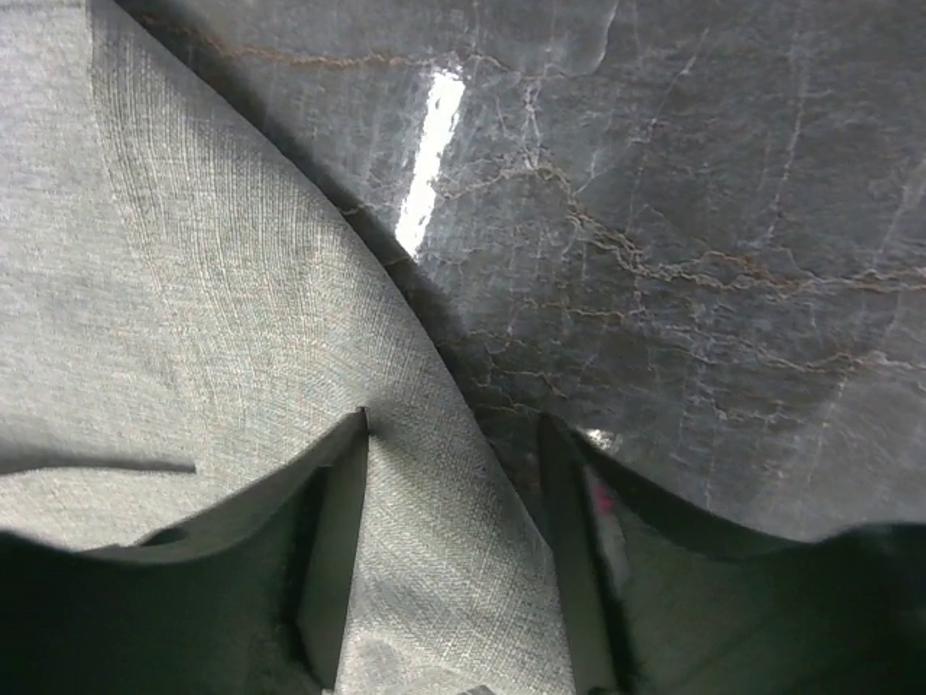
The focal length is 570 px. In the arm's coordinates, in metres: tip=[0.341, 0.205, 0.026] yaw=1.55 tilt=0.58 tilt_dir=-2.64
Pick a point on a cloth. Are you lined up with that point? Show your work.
Cloth: at (197, 314)
Spot straight below the gripper: (453, 427)
Offset right in the image ~ -0.079 m
Offset up in the image ~ 0.024 m
Image right, in the arm's axes = (cos(yaw), sin(yaw)) = (cos(1.55), sin(1.55)) = (0.021, 1.000)
Image up, in the arm's axes = (-sin(yaw), cos(yaw)) = (-1.000, 0.021)
Move = offset right * image right + offset up * image up = -0.079 * (0.021, 1.000) + 0.024 * (-1.000, 0.021) = (-0.026, -0.078) m
New position = tip + move = (0.341, 0.205) + (-0.026, -0.078) = (0.315, 0.127) m
Length of the move = sqrt((-0.026)**2 + (-0.078)**2) = 0.082 m
Lined up (within 0.02 m)? 0.082 >= 0.02, so no
